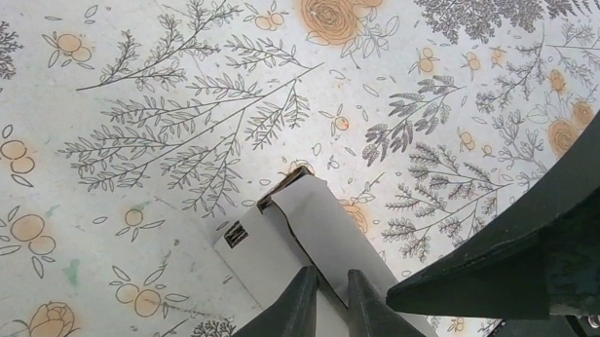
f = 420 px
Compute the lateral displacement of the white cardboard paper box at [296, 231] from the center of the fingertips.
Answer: 1.3 cm left
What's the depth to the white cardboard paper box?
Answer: 14.7 cm
